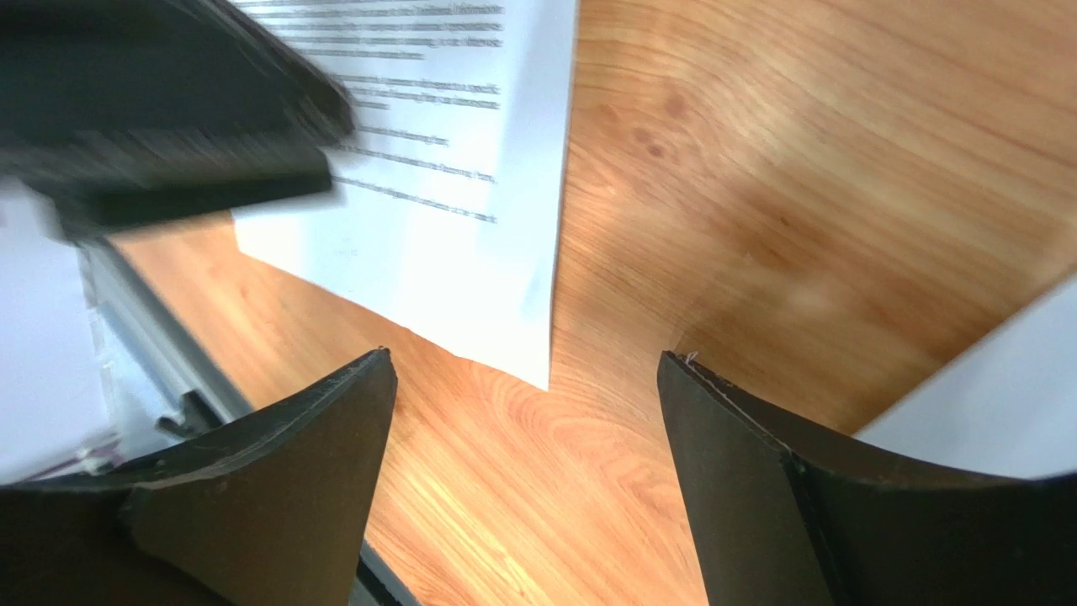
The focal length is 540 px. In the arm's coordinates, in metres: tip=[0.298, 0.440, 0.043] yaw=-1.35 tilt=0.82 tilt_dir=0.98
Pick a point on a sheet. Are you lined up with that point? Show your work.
Sheet: pixel (427, 241)
Where the gripper would land if lowered straight down: (578, 335)
Error right in the picture ≈ -0.065 m
Error up in the picture ≈ 0.022 m
Picture right, in the arm's axes = (cos(yaw), sin(yaw)) = (cos(-1.35), sin(-1.35)) = (0.219, -0.976)
Picture up, in the arm's axes = (-sin(yaw), cos(yaw)) = (0.976, 0.219)
Move = error right * picture right + error up * picture up = -0.065 * (0.219, -0.976) + 0.022 * (0.976, 0.219) = (0.007, 0.068) m
New position = tip + move = (0.298, 0.440) + (0.007, 0.068) = (0.305, 0.508) m
Distance to move = sqrt(0.007^2 + 0.068^2) = 0.068 m
Lined up (within 0.02 m)? 0.068 >= 0.02, so no
